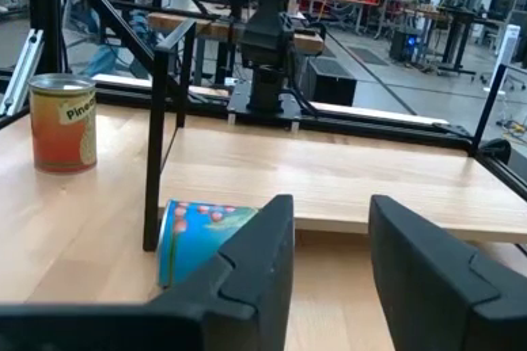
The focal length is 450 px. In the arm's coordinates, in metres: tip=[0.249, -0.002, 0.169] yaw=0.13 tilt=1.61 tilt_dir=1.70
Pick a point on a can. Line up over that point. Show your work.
Can: at (60, 91)
Going straight down, the gripper lands: below the picture
Offset right in the picture ≈ -0.247 m
Offset up in the picture ≈ 0.355 m
Picture right, in the arm's axes = (cos(yaw), sin(yaw)) = (cos(0.13), sin(0.13)) = (0.992, 0.130)
Picture up, in the arm's axes = (-sin(yaw), cos(yaw)) = (-0.130, 0.992)
Move = offset right * picture right + offset up * picture up = -0.247 * (0.992, 0.130) + 0.355 * (-0.130, 0.992) = (-0.291, 0.320) m
Target = tip + move = (0.249, -0.002) + (-0.291, 0.320) = (-0.042, 0.318) m
Distance to move = sqrt((-0.291)^2 + 0.320^2) = 0.433 m
Lined up before the move (within 0.02 m)? 0.433 >= 0.02, so no
